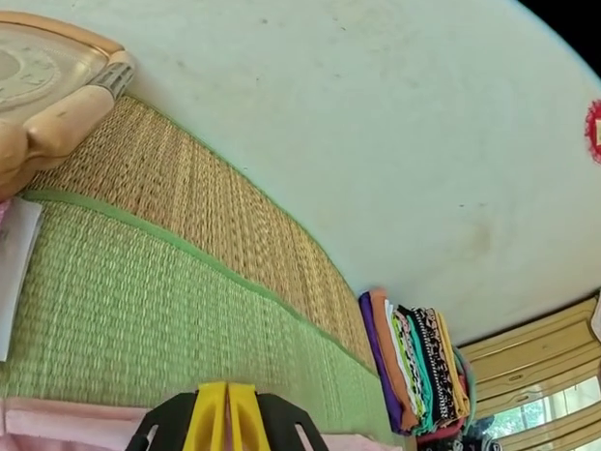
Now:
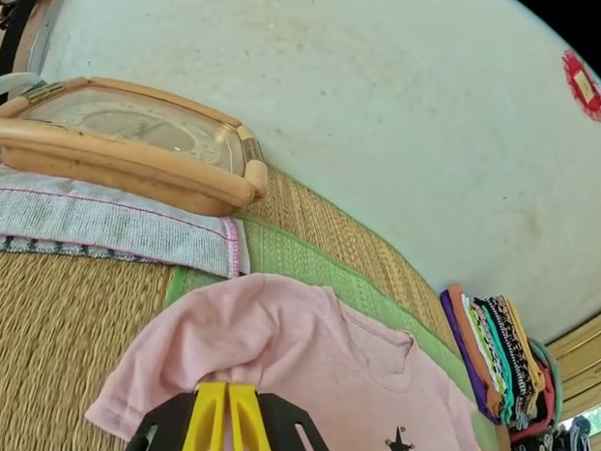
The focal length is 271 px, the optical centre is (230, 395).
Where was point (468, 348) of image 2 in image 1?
[386, 363]
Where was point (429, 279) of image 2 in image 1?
[350, 279]
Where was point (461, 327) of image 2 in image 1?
[380, 338]
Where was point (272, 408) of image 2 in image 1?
on the gripper
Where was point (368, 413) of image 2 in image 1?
out of view
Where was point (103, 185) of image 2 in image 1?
out of view
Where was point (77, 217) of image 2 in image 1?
out of view
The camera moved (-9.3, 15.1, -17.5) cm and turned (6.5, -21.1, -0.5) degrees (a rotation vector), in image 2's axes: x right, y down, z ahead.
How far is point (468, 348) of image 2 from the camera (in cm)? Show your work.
Match in image 1: (386, 363)
Lens distortion: too large to triangulate
Estimated depth ≈ 76.8 cm
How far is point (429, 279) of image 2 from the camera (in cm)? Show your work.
Match in image 1: (350, 279)
Lens distortion: too large to triangulate
Estimated depth ≈ 83.7 cm
